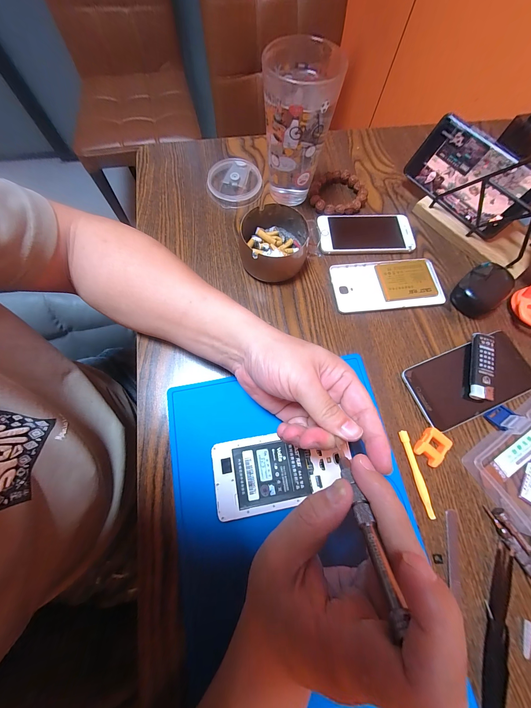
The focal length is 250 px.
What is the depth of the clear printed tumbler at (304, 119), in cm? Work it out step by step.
Edges: (297, 34), (297, 206)
Real span across the view ≈ 22.0 cm
Span in the image = 206 − 34 = 172 px
Distance = focal length × real span ÷ span in the image = 250 × 22.0 ÷ 172 = 32.0 cm
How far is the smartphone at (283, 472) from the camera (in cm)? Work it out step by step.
Edges: (214, 484), (339, 461)
Real span across the view ≈ 13.0 cm
Span in the image = √((339 − 214)² + (484 − 461)²) = 127 px
Distance = focal length × real span ÷ span in the image = 250 × 13.0 ÷ 127 = 25.6 cm
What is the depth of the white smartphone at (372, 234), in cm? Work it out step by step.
Edges: (319, 235), (412, 234)
Real span across the view ≈ 13.5 cm
Span in the image = √((412 − 319)² + (235 − 234)²) = 93 px
Distance = focal length × real span ÷ span in the image = 250 × 13.5 ÷ 93 = 36.3 cm
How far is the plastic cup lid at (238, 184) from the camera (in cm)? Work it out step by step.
Edges: (206, 181), (262, 181)
Real span across the view ≈ 8.4 cm
Span in the image = 262 − 206 = 56 px
Distance = focal length × real span ÷ span in the image = 250 × 8.4 ÷ 56 = 37.5 cm
